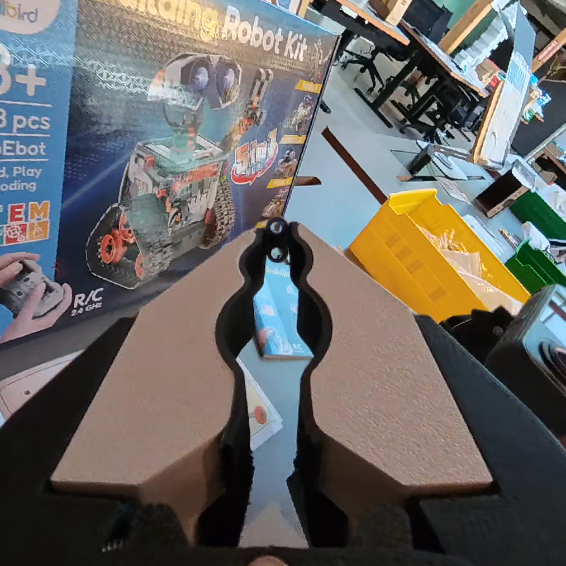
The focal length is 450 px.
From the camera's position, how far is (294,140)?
41.7 cm

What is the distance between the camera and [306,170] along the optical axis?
2.470ft

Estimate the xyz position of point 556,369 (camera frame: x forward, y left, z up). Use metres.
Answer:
(0.195, -0.118, -0.037)

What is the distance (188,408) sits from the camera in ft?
0.25

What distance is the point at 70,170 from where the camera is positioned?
245 mm

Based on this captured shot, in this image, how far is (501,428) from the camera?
73 millimetres

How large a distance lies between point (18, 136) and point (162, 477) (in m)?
0.21

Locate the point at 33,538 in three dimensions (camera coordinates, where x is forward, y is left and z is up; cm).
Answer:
(5.9, 3.2, -3.3)

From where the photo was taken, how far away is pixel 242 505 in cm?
32.2

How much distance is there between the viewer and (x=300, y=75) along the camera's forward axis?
373mm

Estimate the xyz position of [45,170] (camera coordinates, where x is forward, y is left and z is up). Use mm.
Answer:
(233, 124, 60)

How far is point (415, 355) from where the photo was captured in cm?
8.6

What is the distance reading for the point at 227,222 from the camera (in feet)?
1.28
